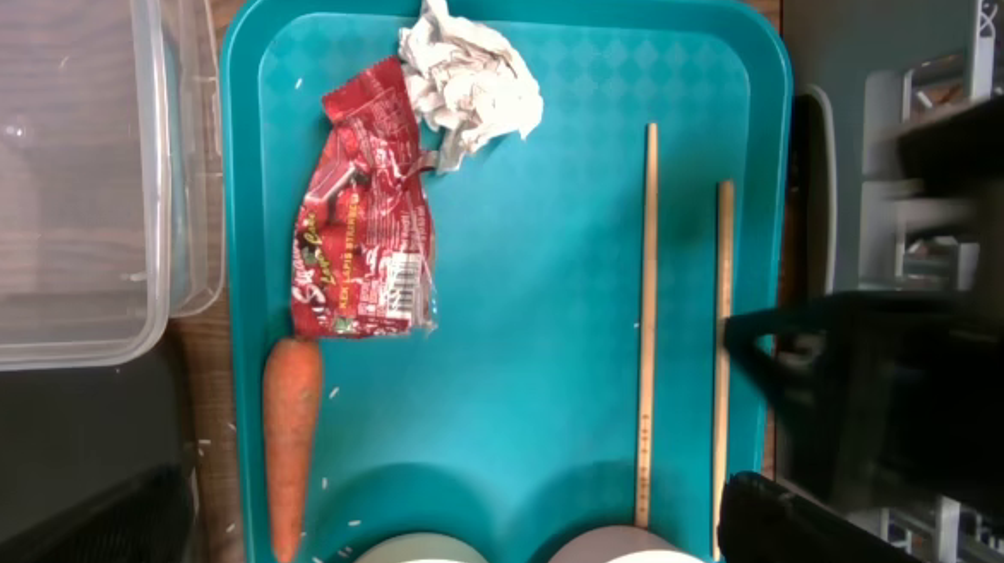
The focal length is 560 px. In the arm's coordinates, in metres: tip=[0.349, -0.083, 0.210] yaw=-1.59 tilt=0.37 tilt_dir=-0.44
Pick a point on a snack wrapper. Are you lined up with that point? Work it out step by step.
Snack wrapper: at (362, 242)
Spot straight below the gripper: (396, 316)
Offset right in the image: about -0.018 m
Offset up in the image: about 0.039 m
Image right, in the arm's axes = (cos(yaw), sin(yaw)) = (cos(-1.59), sin(-1.59)) = (-0.019, -1.000)
Image up, in the arm's axes = (-sin(yaw), cos(yaw)) = (1.000, -0.019)
Move = offset right * image right + offset up * image up = -0.018 * (-0.019, -1.000) + 0.039 * (1.000, -0.019) = (0.039, 0.017) m
Goal = tip + move = (0.349, -0.083) + (0.039, 0.017) = (0.388, -0.066) m
Length of the move = sqrt(0.039^2 + 0.017^2) = 0.043 m
Lined up (within 0.02 m)? 0.043 >= 0.02, so no
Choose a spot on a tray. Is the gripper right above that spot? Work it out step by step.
Tray: at (477, 437)
Spot straight below the gripper: (396, 316)
Offset right in the image: about 0.047 m
Offset up in the image: about -0.075 m
Image right, in the arm's axes = (cos(yaw), sin(yaw)) = (cos(-1.59), sin(-1.59)) = (-0.019, -1.000)
Image up, in the arm's axes = (-sin(yaw), cos(yaw)) = (1.000, -0.019)
Move = offset right * image right + offset up * image up = 0.047 * (-0.019, -1.000) + (-0.075) * (1.000, -0.019) = (-0.076, -0.046) m
Goal = tip + move = (0.349, -0.083) + (-0.076, -0.046) = (0.273, -0.129) m
Length of the move = sqrt((-0.076)^2 + (-0.046)^2) = 0.089 m
Lined up (within 0.02 m)? 0.089 >= 0.02, so no
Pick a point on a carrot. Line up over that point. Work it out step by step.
Carrot: at (293, 365)
Spot straight below the gripper: (396, 316)
Offset right in the image: about -0.052 m
Offset up in the image: about -0.023 m
Image right, in the arm's axes = (cos(yaw), sin(yaw)) = (cos(-1.59), sin(-1.59)) = (-0.019, -1.000)
Image up, in the arm's axes = (-sin(yaw), cos(yaw)) = (1.000, -0.019)
Move = offset right * image right + offset up * image up = -0.052 * (-0.019, -1.000) + (-0.023) * (1.000, -0.019) = (-0.022, 0.052) m
Goal = tip + move = (0.349, -0.083) + (-0.022, 0.052) = (0.327, -0.031) m
Length of the move = sqrt((-0.022)^2 + 0.052^2) = 0.056 m
Lined up already (within 0.02 m)? 0.056 >= 0.02, so no
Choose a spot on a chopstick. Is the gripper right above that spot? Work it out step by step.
Chopstick: at (723, 296)
Spot straight below the gripper: (396, 316)
Offset right in the image: about 0.195 m
Offset up in the image: about 0.007 m
Image right, in the arm's axes = (cos(yaw), sin(yaw)) = (cos(-1.59), sin(-1.59)) = (-0.019, -1.000)
Image up, in the arm's axes = (-sin(yaw), cos(yaw)) = (1.000, -0.019)
Move = offset right * image right + offset up * image up = 0.195 * (-0.019, -1.000) + 0.007 * (1.000, -0.019) = (0.003, -0.195) m
Goal = tip + move = (0.349, -0.083) + (0.003, -0.195) = (0.352, -0.278) m
Length of the move = sqrt(0.003^2 + (-0.195)^2) = 0.195 m
Lined up (within 0.02 m)? 0.195 >= 0.02, so no
